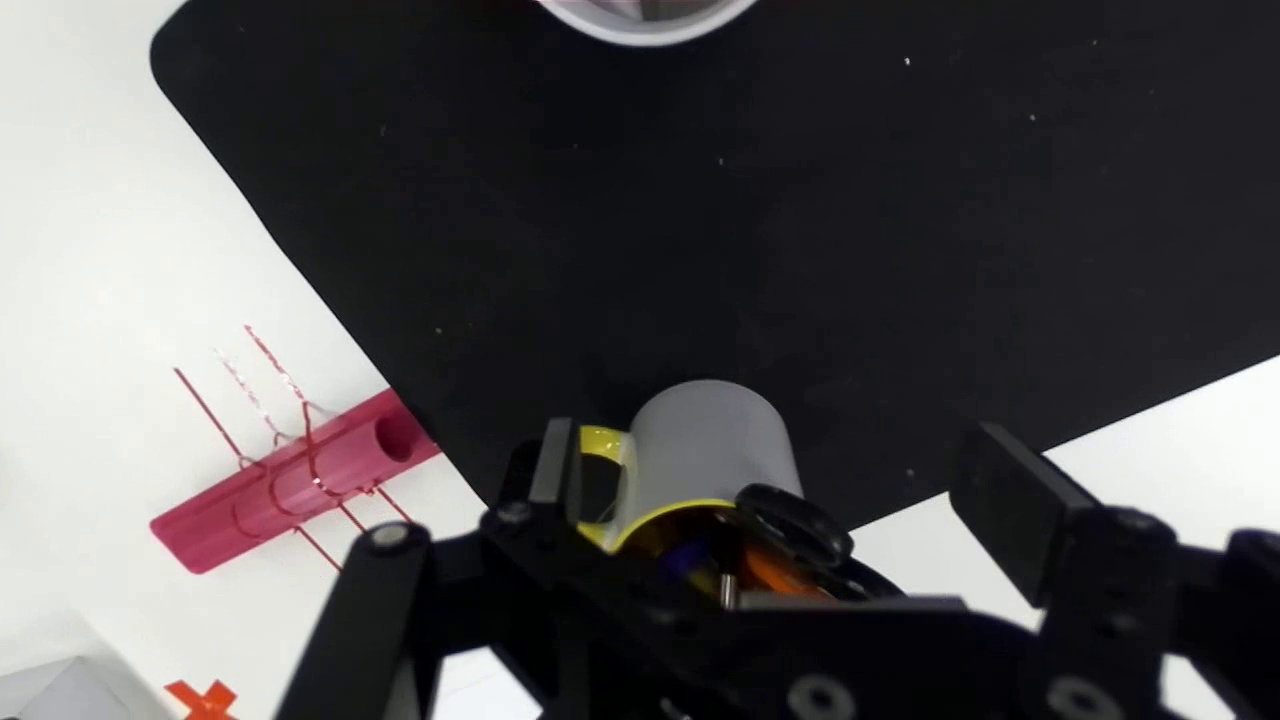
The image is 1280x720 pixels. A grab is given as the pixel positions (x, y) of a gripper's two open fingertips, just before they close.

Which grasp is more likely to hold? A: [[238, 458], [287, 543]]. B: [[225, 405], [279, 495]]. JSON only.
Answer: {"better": "A", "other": "finger_hits_object"}

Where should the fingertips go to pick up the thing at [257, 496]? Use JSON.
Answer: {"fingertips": [[250, 453], [317, 531]]}

